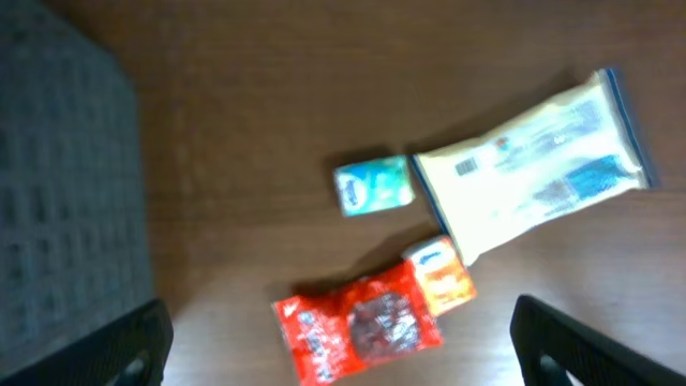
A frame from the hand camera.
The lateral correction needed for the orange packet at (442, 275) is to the right.
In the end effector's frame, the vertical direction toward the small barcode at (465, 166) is down.
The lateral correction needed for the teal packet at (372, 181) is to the right.
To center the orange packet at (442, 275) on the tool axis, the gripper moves 106 mm right and 172 mm down.
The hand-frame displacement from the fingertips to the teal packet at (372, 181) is 29 mm right, 73 mm down and 253 mm forward.
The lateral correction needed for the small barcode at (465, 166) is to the right.
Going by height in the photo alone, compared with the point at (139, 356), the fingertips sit higher.
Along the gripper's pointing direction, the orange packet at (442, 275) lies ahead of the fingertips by 228 mm.
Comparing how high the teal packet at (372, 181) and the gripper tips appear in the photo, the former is higher.
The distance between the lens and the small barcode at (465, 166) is 368 mm.
